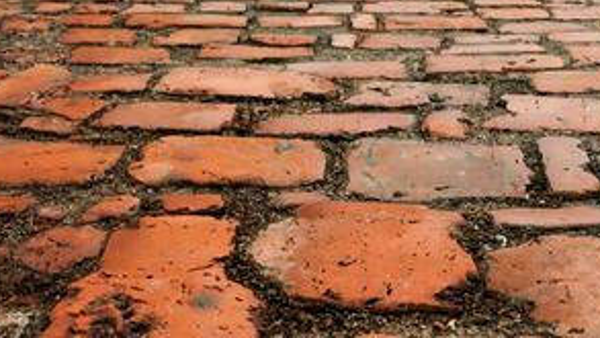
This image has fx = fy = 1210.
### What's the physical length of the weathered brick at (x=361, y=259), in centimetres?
19.0

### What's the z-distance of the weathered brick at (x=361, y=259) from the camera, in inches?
40.2

